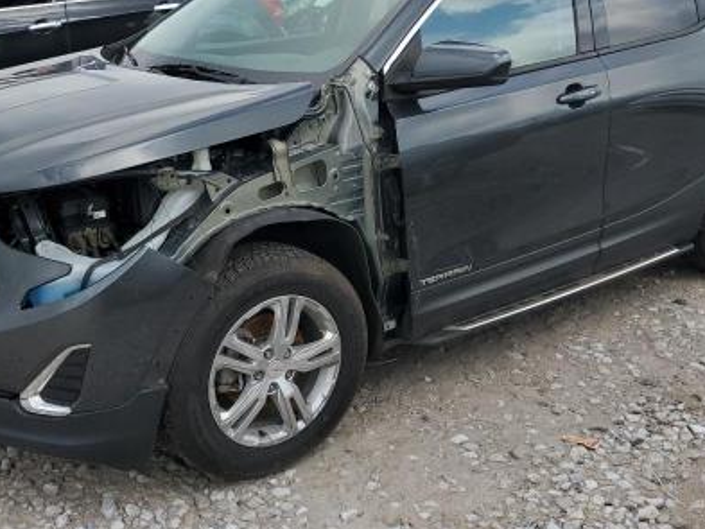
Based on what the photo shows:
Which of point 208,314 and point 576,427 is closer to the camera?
point 208,314

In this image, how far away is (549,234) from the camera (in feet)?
12.7

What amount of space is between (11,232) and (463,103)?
1.64m

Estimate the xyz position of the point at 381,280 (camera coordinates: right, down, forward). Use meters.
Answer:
(0.10, 0.06, 3.38)

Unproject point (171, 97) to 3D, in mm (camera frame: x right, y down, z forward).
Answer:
(-612, -563, 3139)

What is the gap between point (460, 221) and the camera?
11.4 ft

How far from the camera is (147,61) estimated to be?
3853 millimetres

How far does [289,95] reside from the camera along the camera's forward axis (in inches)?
122

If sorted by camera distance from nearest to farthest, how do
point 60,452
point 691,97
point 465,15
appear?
1. point 60,452
2. point 465,15
3. point 691,97

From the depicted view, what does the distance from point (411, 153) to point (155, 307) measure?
108 centimetres

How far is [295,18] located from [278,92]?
777mm

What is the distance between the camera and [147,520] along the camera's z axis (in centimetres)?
306

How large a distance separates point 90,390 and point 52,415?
14cm

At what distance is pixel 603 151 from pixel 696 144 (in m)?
0.72

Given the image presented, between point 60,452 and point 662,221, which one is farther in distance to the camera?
point 662,221

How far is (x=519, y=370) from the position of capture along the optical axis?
13.4 feet

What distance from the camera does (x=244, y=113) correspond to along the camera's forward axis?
2982mm

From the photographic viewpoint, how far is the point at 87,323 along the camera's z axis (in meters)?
2.69

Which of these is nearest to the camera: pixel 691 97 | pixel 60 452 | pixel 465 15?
pixel 60 452

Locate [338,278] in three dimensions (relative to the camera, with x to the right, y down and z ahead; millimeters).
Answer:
(-49, 47, 3183)

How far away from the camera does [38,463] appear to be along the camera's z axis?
3.35m

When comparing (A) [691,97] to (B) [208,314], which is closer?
(B) [208,314]

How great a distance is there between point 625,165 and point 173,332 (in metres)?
2.20
